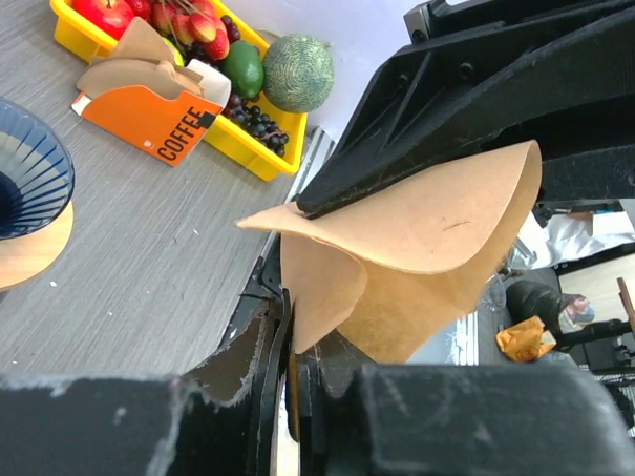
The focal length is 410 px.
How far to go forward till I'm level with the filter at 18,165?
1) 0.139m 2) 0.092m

1)

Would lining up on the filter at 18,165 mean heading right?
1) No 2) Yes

1)

